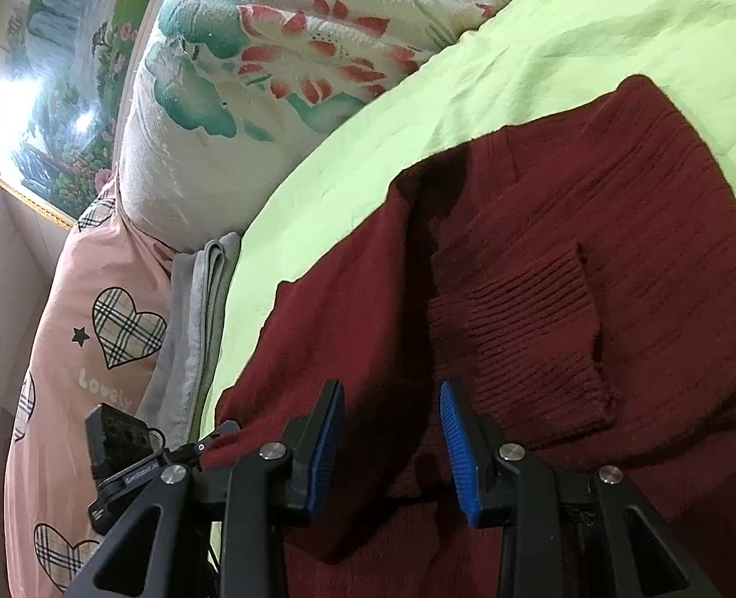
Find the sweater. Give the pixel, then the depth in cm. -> (x=642, y=247), 9.7 cm
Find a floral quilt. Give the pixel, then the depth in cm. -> (x=285, y=49), 33.3 cm
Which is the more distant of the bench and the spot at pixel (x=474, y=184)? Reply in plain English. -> I can't tell, because I don't see any bench.
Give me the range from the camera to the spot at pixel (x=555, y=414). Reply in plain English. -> It's 10.4 cm away.
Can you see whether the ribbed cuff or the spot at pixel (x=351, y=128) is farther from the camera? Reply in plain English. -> the spot at pixel (x=351, y=128)
